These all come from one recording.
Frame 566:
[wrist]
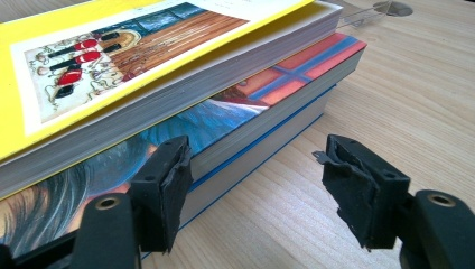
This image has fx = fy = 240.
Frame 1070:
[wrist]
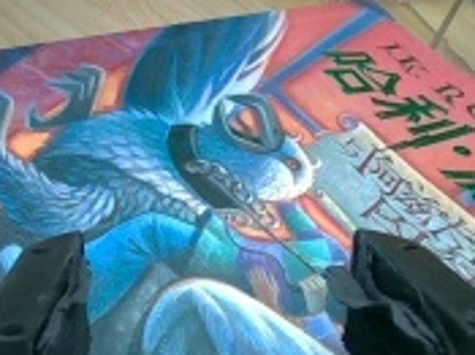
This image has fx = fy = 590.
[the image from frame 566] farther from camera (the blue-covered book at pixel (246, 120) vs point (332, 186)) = the blue-covered book at pixel (246, 120)
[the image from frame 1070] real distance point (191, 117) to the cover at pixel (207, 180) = 2.5 cm
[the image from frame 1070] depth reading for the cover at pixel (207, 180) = 15.0 cm
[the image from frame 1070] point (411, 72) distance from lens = 20.5 cm
